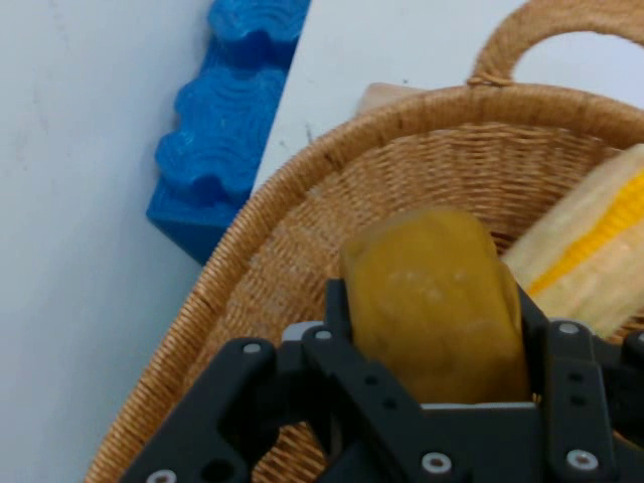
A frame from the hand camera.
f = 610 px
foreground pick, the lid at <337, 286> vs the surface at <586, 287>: not in view
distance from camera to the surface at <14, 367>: 45.1 cm
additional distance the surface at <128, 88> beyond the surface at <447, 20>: 8.8 cm
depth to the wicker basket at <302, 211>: 31.6 cm
